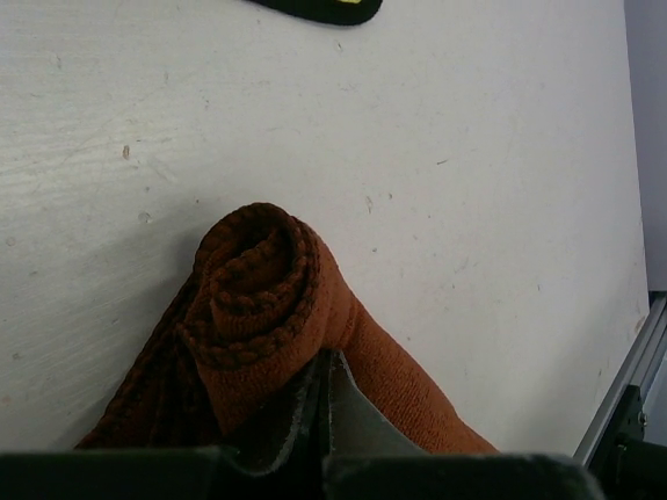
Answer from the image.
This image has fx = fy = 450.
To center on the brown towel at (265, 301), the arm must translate left.
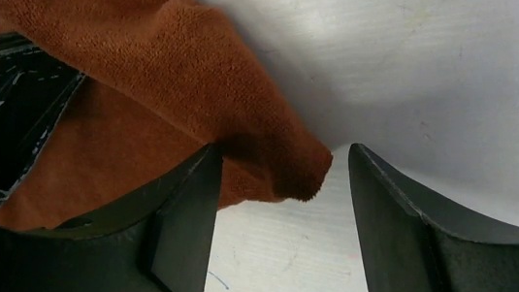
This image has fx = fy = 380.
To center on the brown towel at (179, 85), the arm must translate left.
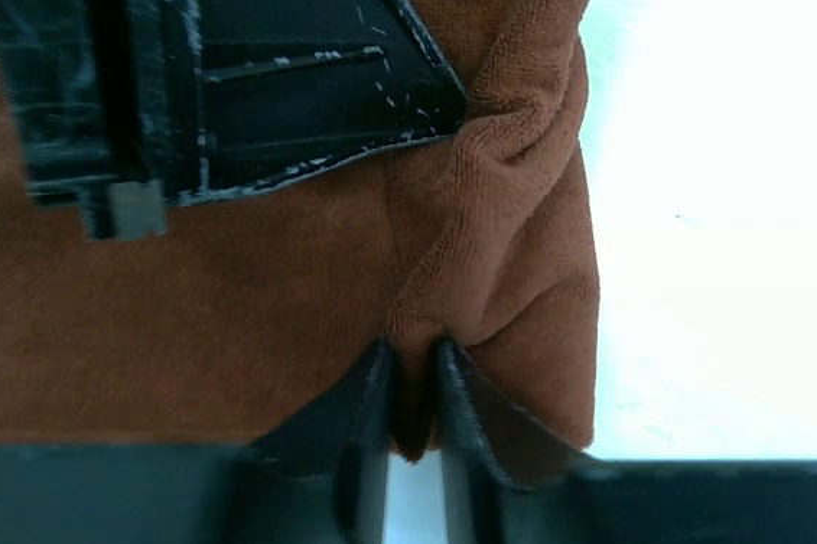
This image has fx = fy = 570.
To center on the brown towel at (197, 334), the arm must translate left.
